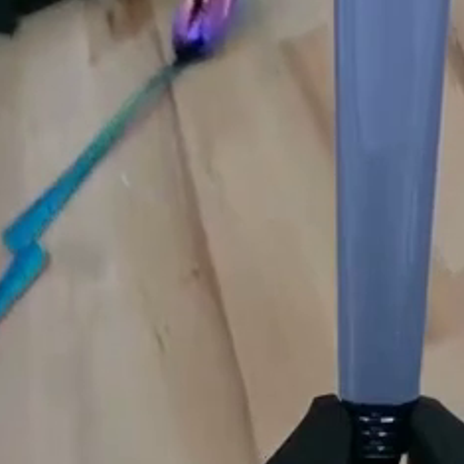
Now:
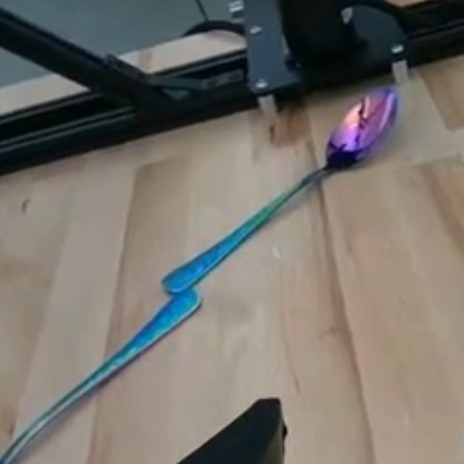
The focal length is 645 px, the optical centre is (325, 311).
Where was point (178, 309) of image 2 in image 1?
[24, 269]
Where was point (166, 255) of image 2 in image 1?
[5, 200]
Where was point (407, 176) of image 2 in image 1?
[268, 61]
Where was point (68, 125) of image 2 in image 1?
out of view
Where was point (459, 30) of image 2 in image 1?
out of view
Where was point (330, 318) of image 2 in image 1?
[192, 258]
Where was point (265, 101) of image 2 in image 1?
out of view
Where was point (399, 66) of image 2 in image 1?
out of view
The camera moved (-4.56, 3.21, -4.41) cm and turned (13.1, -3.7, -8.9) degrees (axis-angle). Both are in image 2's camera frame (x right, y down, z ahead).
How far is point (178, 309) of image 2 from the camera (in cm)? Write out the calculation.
Match in image 1: (24, 269)
Lens distortion: small
Without the rotation = (24, 269) rotated by (-13.1, 3.7, 8.9) degrees = (71, 374)
Shift in x = 71 − 178 = -107 px
Pixels from centre = 71 − 325 = -254 px
Depth = (focal length × move right − pixels from centre × move ahead) / shift = (645 × (-4.56) − (-254) × (-4.41)) / (-107) = (-2941.2 − 1120.14) / (-107) = -4061.34 / (-107) = 38.0 cm
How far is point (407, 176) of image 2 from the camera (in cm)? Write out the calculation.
Match in image 1: (268, 61)
Lens distortion: small
Without the rotation = (268, 61) rotated by (-13.1, 3.7, 8.9) degrees = (338, 217)
Shift in x = 338 − 407 = -69 px
Pixels from centre = 338 − 325 = 13 px
Depth = (focal length × move right − pixels from centre × move ahead) / shift = (645 × (-4.56) − 13 × (-4.41)) / (-69) = (-2941.2 − (-57.33)) / (-69) = -2883.87 / (-69) = 41.8 cm
